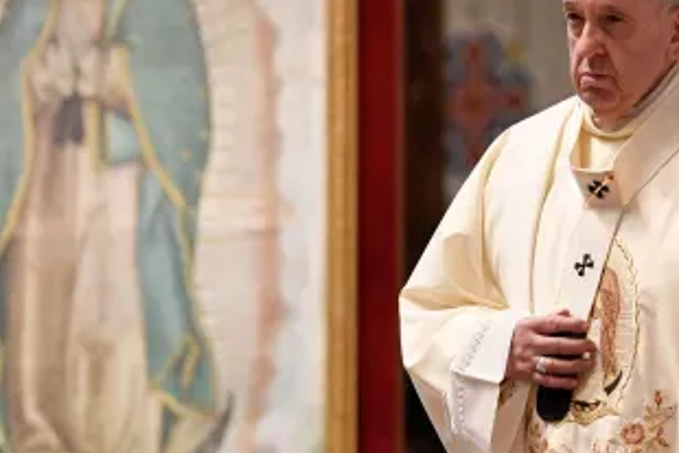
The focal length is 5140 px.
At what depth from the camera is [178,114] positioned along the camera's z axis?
13.6 m

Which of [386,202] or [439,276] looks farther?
[386,202]

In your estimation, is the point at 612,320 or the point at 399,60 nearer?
the point at 612,320

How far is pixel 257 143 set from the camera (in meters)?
13.4

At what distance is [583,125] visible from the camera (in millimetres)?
8787

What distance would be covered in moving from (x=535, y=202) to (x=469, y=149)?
4236mm

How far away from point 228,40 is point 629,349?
5.30 metres

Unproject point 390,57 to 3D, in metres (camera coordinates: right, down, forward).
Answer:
(0.13, -0.43, 13.06)

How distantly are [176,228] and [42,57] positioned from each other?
650 millimetres

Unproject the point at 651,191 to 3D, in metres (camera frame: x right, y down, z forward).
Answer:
(0.52, -0.06, 8.48)

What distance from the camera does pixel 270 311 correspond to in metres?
13.3

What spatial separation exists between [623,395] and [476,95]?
4798 mm

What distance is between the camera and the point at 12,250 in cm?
1381

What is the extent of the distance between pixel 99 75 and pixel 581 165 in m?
5.07

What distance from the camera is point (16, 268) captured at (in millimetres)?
13793

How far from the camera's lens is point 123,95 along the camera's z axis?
44.9 ft

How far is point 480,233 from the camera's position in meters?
8.97

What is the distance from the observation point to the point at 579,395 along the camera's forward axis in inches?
326

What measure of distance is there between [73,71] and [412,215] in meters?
1.22

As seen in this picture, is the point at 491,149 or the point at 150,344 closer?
the point at 491,149

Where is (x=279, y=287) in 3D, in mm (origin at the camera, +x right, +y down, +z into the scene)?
(-155, 158, 13261)
